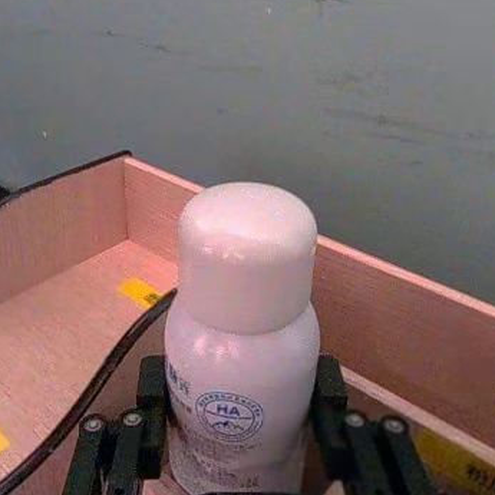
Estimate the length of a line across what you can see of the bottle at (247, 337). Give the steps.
Real size ~ 3.9 cm
Endpoints: (165, 339), (319, 337)
Size in pixels = sqrt((319 - 165)**2 + (339 - 337)**2) = 154 px
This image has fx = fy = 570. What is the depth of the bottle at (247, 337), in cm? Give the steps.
Distance = focal length * real size / size in pixels = 570 * 3.9 / 154 = 14.4 cm
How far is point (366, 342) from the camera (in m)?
0.242
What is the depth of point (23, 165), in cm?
56.0
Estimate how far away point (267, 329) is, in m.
0.135
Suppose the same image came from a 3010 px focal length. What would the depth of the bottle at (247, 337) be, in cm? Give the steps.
Distance = focal length * real size / size in pixels = 3010 * 3.9 / 154 = 76.2 cm
